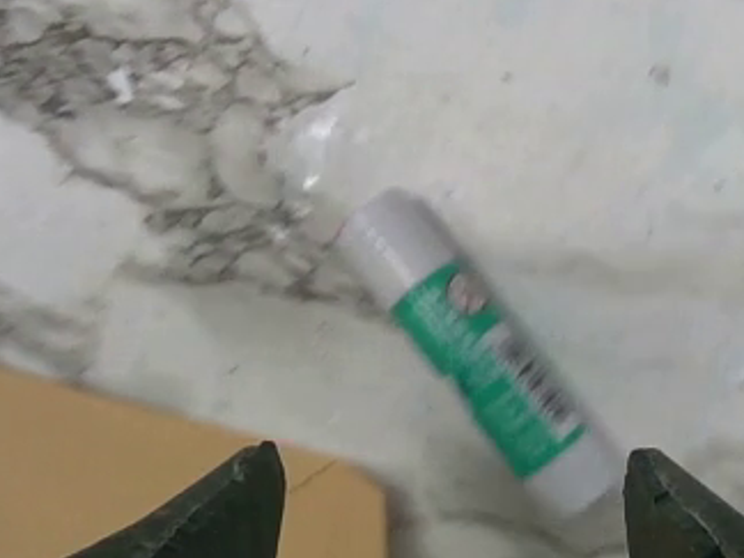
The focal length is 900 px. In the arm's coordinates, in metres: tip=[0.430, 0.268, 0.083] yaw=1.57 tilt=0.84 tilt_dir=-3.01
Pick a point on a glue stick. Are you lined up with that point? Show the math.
Glue stick: at (398, 249)
Where the gripper would land if lowered straight down: (492, 434)
Gap right in the picture ≈ -0.021 m
Gap up in the picture ≈ 0.041 m
Picture right, in the arm's axes = (cos(yaw), sin(yaw)) = (cos(1.57), sin(1.57)) = (0.001, 1.000)
Picture up, in the arm's axes = (-sin(yaw), cos(yaw)) = (-1.000, 0.001)
Move = gap right × picture right + gap up × picture up = -0.021 × (0.001, 1.000) + 0.041 × (-1.000, 0.001) = (-0.041, -0.021) m
Goal = tip + move = (0.430, 0.268) + (-0.041, -0.021) = (0.389, 0.247) m
Distance to move = √((-0.041)² + (-0.021)²) = 0.046 m
Lined up (within 0.02 m)? 0.046 ≥ 0.02, so no
